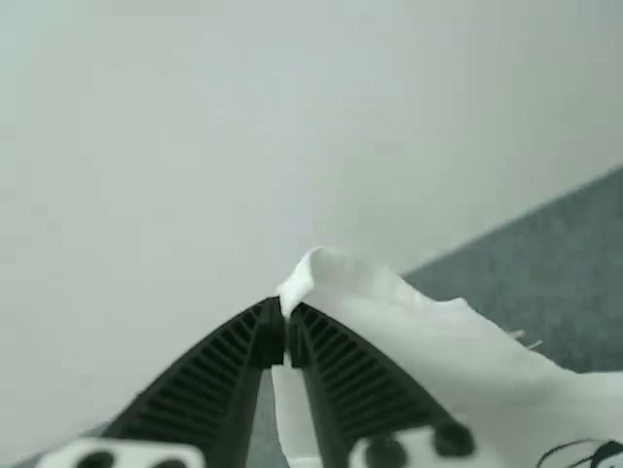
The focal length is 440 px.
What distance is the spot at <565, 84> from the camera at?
48.7 cm
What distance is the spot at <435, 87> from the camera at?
44.9 cm
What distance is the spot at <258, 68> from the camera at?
39.7 cm
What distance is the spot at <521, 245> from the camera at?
54.7 cm
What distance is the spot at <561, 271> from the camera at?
50.0 cm
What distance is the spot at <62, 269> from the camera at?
43.8 cm
